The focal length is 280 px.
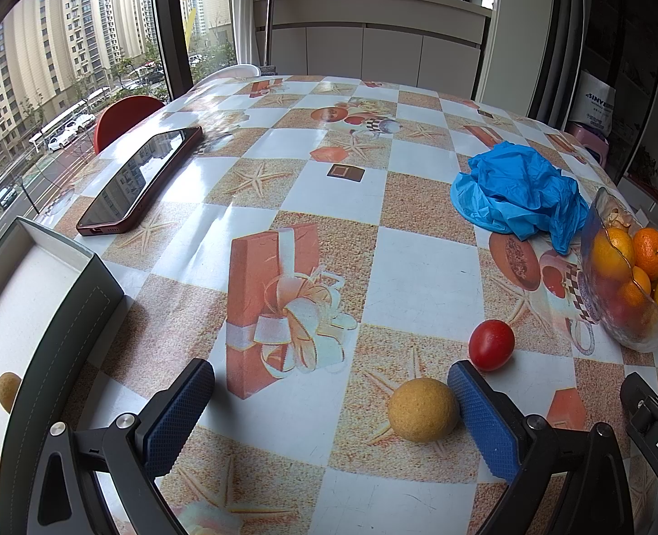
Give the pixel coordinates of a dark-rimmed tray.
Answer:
(67, 316)

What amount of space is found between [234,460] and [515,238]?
0.210 metres

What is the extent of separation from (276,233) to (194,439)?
0.120 metres

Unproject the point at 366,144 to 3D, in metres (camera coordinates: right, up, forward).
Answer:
(0.035, 0.114, 0.238)

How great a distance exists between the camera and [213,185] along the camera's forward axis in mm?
200

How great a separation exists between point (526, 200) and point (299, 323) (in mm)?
168

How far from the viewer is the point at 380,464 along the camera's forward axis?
88 mm

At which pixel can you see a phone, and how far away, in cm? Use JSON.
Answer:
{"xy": [142, 180], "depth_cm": 19.9}

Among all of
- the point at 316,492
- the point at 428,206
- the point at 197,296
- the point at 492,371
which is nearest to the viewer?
the point at 316,492

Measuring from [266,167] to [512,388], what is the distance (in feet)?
0.729

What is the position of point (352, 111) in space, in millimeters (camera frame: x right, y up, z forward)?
(27, 184, 294)

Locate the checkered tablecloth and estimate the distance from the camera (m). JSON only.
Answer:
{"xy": [422, 284], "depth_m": 0.141}

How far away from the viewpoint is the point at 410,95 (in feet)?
1.167

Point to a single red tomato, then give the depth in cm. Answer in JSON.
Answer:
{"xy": [491, 344], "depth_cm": 10.1}

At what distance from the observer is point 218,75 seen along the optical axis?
95.2cm

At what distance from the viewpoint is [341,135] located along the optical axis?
24.9 centimetres

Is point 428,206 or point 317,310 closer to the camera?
point 317,310

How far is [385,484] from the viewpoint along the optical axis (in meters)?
0.082

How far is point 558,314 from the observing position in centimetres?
12.7

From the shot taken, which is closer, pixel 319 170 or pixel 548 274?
pixel 548 274

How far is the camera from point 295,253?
153mm

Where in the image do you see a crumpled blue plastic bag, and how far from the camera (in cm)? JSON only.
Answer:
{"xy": [519, 196], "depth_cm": 15.5}

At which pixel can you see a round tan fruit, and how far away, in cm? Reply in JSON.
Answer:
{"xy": [423, 409], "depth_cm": 8.5}
